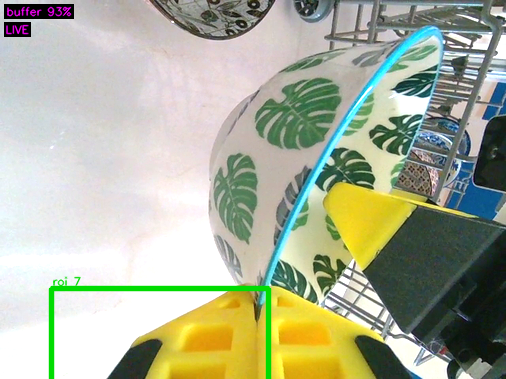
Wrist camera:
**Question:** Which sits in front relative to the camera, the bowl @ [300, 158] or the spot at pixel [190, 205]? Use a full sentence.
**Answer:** For the bowl @ [300, 158] versus the spot at pixel [190, 205], closer to the camera is the bowl @ [300, 158].

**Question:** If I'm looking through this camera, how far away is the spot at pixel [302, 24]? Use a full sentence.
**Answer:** The scene depth at the spot at pixel [302, 24] is 29.8 centimeters.

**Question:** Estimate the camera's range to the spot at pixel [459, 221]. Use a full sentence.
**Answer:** In camera coordinates, the spot at pixel [459, 221] has a depth of 12.3 centimeters.

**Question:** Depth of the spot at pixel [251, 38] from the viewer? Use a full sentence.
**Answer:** The range from the camera to the spot at pixel [251, 38] is 25.4 centimeters.

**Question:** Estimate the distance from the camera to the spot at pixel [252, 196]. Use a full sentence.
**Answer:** The z-distance from the camera to the spot at pixel [252, 196] is 8.3 centimeters.

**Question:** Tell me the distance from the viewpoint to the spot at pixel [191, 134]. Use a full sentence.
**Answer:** The z-distance from the camera to the spot at pixel [191, 134] is 24.2 centimeters.

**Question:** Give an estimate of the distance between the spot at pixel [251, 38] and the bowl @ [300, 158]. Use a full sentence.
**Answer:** The bowl @ [300, 158] lies at a distance from the spot at pixel [251, 38] of about 21.7 centimeters.

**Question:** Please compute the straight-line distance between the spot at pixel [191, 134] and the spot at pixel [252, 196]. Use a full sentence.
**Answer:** The straight-line distance between the spot at pixel [191, 134] and the spot at pixel [252, 196] is 17.2 centimeters.

